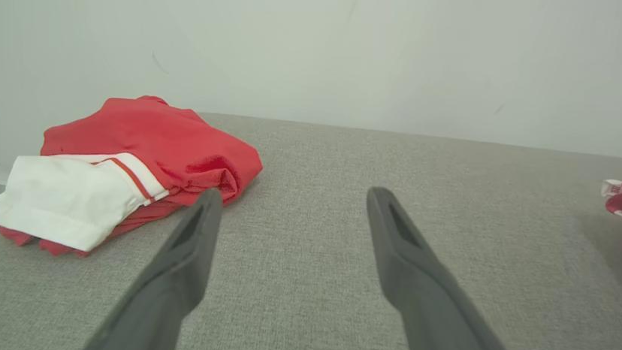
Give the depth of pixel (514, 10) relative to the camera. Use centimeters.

56.2

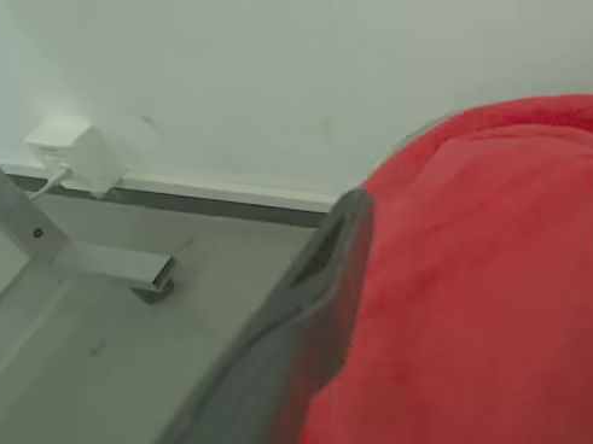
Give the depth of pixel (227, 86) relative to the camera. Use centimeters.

65.9

